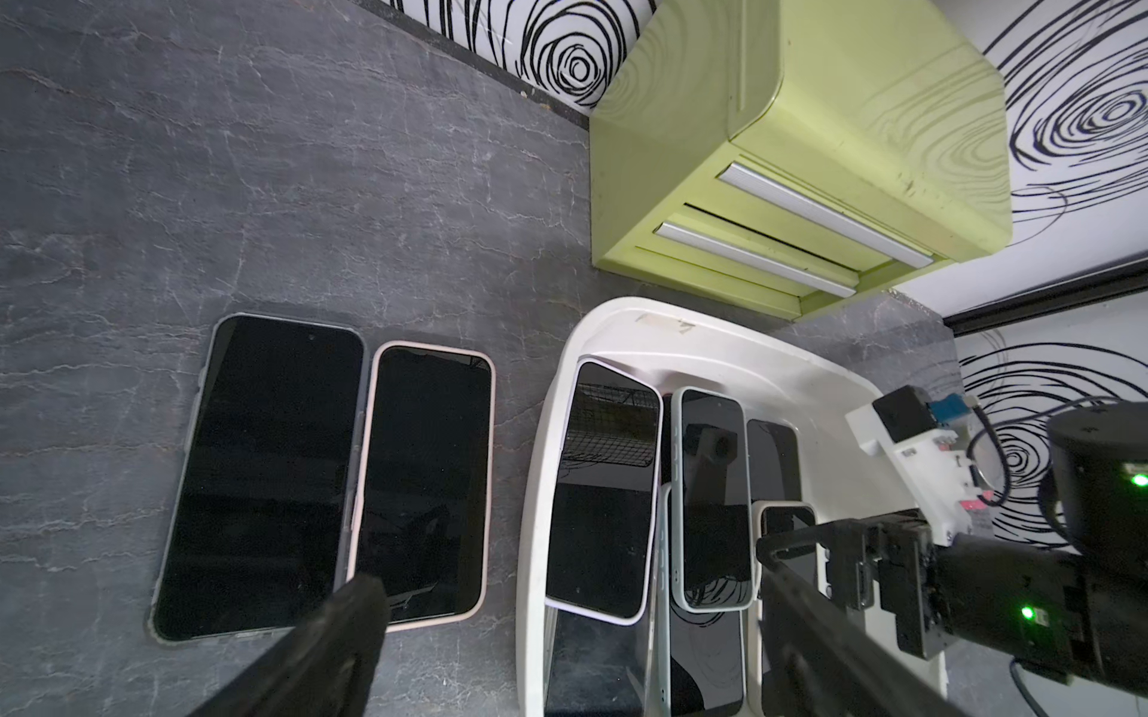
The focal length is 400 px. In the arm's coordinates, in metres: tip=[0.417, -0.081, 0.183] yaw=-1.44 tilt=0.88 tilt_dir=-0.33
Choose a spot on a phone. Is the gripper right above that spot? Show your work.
Phone: at (249, 571)
Spot straight below the gripper: (437, 532)
Offset right in the image ≈ -0.089 m
Offset up in the image ≈ -0.015 m
Image right, in the arm's axes = (cos(yaw), sin(yaw)) = (cos(-1.44), sin(-1.44)) = (0.130, -0.991)
Image up, in the arm's axes = (-sin(yaw), cos(yaw)) = (0.991, 0.130)
Move = offset right × image right + offset up × image up = -0.089 × (0.130, -0.991) + (-0.015) × (0.991, 0.130) = (-0.026, 0.086) m
New position = tip + move = (0.417, -0.081) + (-0.026, 0.086) = (0.391, 0.005) m
Length of the move = √((-0.026)² + 0.086²) = 0.090 m
Lined up (within 0.02 m)? 0.090 ≥ 0.02, so no
